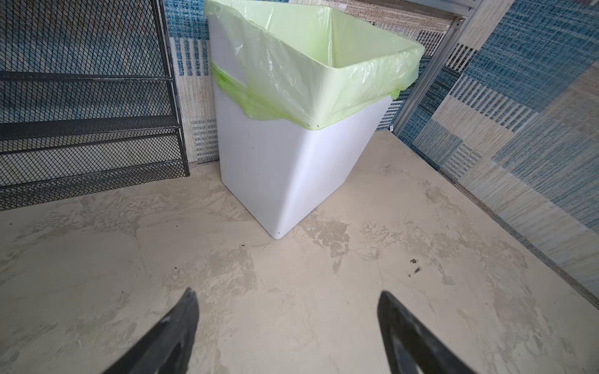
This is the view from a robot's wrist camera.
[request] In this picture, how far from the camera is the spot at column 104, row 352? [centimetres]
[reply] ~27.0cm
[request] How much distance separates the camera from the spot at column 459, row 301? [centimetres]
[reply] ~41.6cm
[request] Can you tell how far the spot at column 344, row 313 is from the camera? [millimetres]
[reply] ~357mm
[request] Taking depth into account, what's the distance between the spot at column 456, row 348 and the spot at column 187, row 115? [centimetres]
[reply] ~65.1cm
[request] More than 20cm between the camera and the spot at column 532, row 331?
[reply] yes
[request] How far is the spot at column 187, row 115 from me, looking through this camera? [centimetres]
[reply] ~45.3cm
